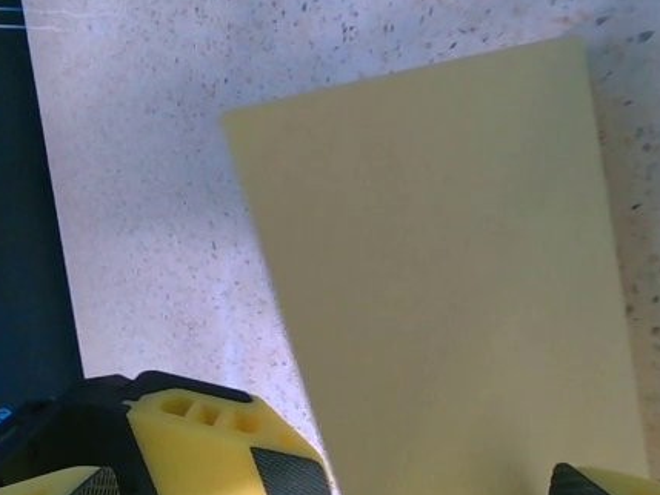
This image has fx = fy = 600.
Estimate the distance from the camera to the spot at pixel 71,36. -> 51 cm.
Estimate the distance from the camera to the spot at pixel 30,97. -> 68 cm.
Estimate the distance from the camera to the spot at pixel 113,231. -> 50 cm.
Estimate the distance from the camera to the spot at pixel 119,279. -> 51 cm.
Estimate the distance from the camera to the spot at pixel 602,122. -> 15 cm.
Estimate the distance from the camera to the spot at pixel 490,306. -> 11 cm.
